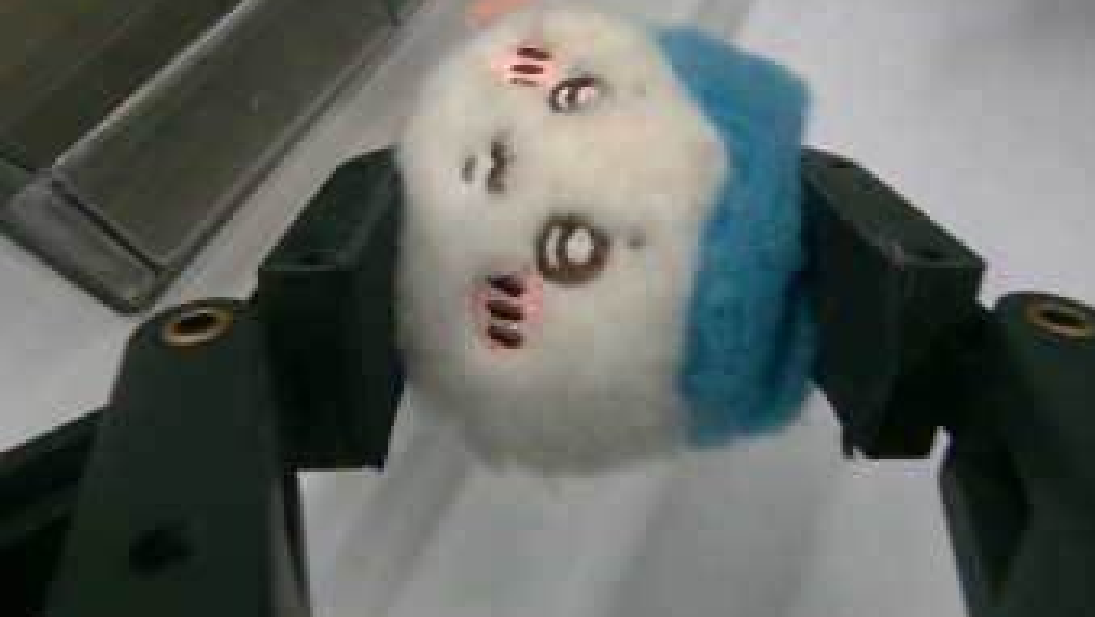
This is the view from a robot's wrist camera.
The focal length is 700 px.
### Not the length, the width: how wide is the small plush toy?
about 0.048 meters

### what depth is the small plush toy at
about 0.077 meters

